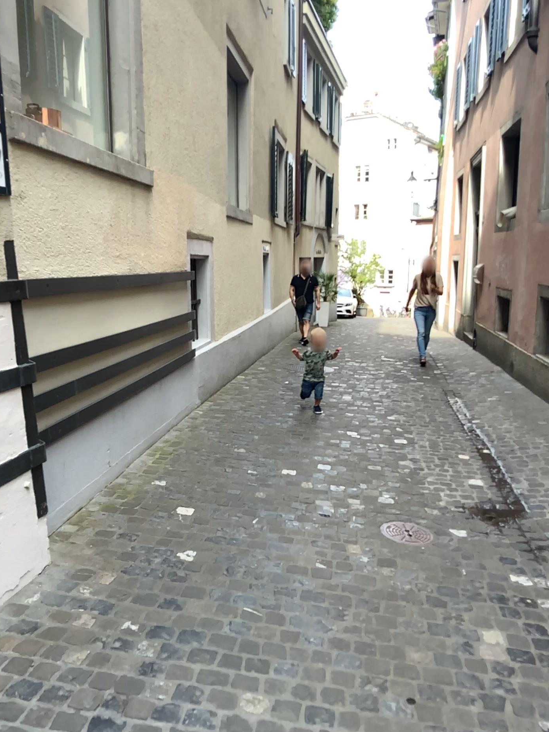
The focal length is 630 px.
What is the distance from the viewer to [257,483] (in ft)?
13.3

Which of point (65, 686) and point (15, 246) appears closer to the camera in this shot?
point (65, 686)

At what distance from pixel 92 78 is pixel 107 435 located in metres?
2.49

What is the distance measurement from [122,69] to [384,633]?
3.90 meters

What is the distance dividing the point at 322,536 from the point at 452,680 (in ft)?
3.85

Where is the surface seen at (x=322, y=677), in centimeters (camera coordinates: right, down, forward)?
(17, 107, 216)

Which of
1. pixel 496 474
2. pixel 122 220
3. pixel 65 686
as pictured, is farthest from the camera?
pixel 496 474

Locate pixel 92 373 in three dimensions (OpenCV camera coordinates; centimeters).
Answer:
(-105, 5, 360)

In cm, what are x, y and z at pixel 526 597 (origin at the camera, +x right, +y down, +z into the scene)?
(113, 104, 282)

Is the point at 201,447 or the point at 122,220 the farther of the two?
the point at 201,447

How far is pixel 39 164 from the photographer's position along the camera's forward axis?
2947 millimetres

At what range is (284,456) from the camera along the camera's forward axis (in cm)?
467

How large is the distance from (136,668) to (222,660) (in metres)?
0.29

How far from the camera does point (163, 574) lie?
276cm

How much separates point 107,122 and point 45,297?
190 centimetres

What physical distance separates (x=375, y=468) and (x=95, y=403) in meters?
2.04

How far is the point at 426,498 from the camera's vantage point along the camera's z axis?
3991 millimetres

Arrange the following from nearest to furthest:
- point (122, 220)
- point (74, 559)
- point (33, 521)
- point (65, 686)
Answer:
1. point (65, 686)
2. point (33, 521)
3. point (74, 559)
4. point (122, 220)

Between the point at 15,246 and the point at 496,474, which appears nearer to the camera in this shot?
the point at 15,246

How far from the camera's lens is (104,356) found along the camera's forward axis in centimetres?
377

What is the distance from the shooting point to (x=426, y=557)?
3.16 metres

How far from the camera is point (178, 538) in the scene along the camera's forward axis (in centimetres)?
314

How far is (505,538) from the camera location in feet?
11.3
